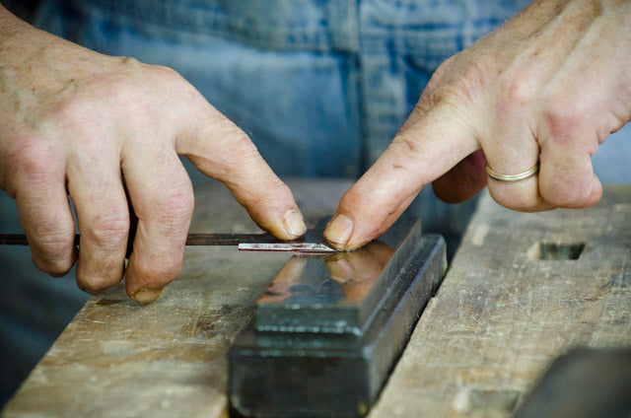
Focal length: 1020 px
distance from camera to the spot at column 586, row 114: 16.6 inches.
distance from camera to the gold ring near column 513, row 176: 17.5 inches.
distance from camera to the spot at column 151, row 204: 16.6 inches.
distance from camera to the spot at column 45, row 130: 15.9 inches.
